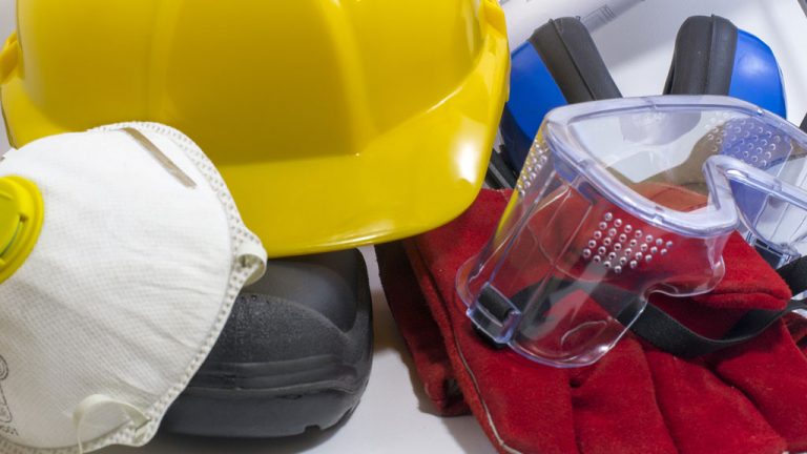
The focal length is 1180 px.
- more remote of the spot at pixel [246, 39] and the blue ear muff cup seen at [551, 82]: the blue ear muff cup seen at [551, 82]
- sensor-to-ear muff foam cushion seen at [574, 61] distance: 23 inches
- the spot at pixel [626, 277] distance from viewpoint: 18 inches
